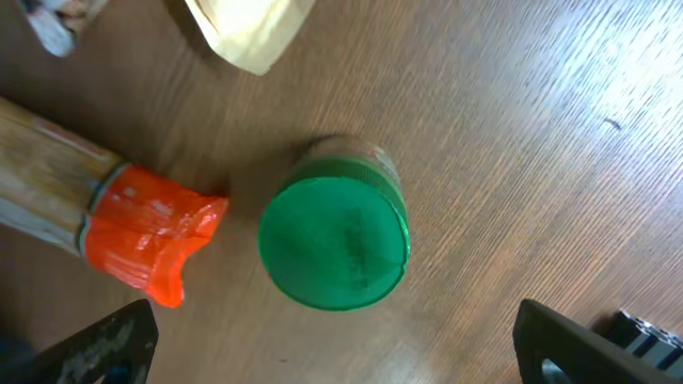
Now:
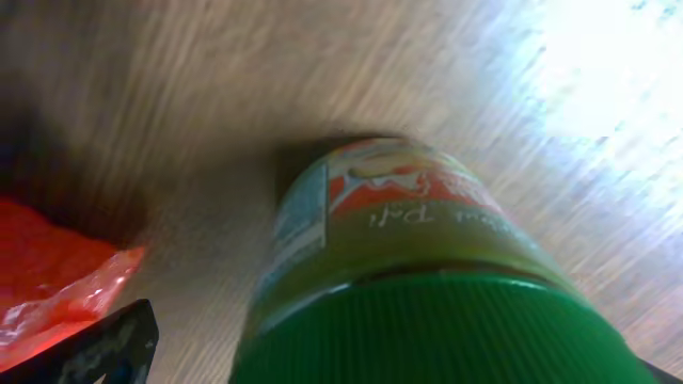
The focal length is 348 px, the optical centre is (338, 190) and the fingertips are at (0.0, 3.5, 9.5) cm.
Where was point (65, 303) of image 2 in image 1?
[196, 224]
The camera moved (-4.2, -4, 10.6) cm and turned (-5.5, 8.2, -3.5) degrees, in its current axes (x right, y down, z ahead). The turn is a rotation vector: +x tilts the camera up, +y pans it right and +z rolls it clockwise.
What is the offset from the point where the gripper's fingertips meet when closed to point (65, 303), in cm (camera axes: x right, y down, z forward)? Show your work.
In image 1: (196, 224)
Lens distortion: small
Without the rotation = (196, 224) rotated by (5.5, -8.2, 3.5) degrees = (134, 181)
Shift in y = 181 - 303 = -122 px
Pixels from centre = 181 - 190 = -9 px
Depth = (focal length * move down - pixels from centre * move ahead) / shift = (348 * (-4) - (-9) * 10.6) / (-122) = (-1392 - (-95.4)) / (-122) = -1296.6 / (-122) = 10.6 cm
Right of the camera = (x - centre x) * depth / focal length = (65 - 338) * 10.6 / 348 = -8.3 cm
Down from the camera = (y - centre y) * depth / focal length = (303 - 190) * 10.6 / 348 = 3.4 cm
From the fingertips = (right, down, depth) - fingertips = (-8.3, 3.4, 10.6) - (0.0, 3.5, 9.5) = (-8.3, -0.1, 1.1) cm
Would closing now pinch that exact spot? no
